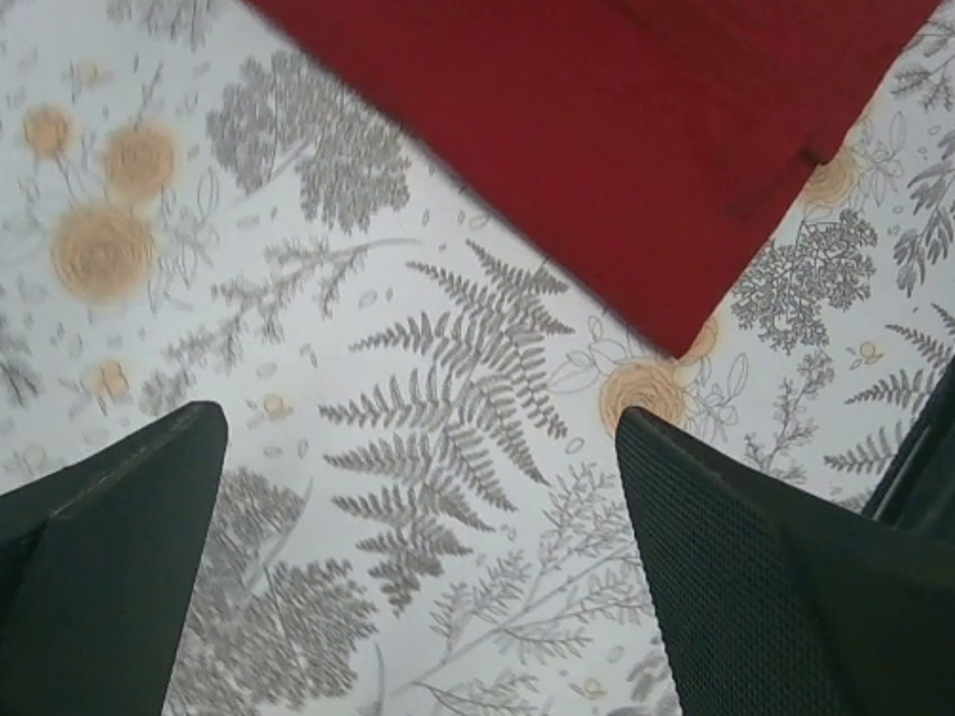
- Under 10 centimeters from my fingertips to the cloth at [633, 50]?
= No
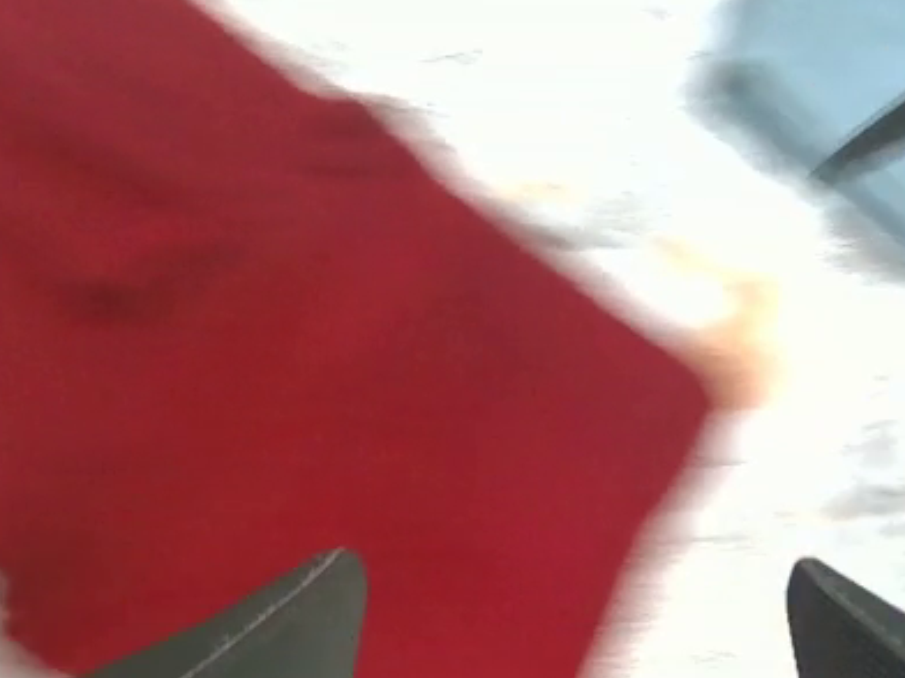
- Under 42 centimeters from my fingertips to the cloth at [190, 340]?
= Yes
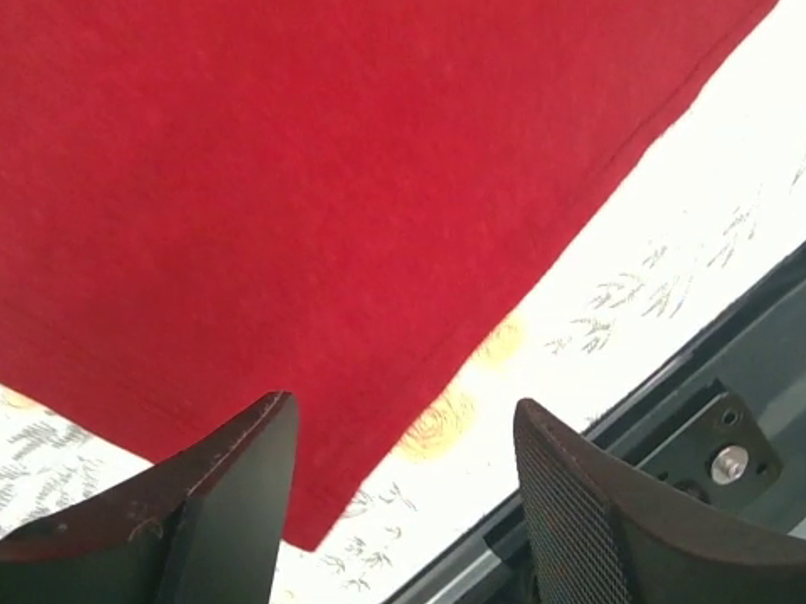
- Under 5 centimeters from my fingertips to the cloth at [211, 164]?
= No
